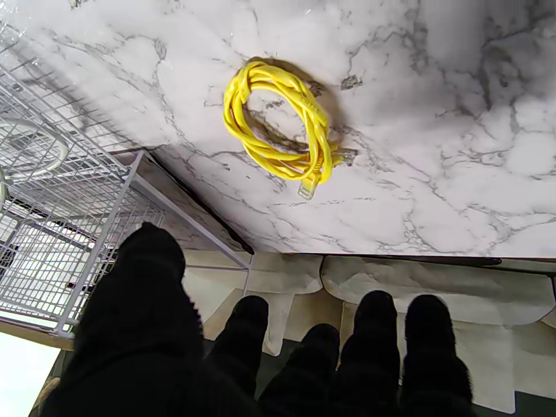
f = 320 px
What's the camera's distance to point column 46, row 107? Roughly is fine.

approximately 28 cm

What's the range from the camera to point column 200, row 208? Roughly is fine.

approximately 39 cm

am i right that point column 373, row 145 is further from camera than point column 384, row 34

yep

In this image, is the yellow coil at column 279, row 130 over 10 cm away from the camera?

yep

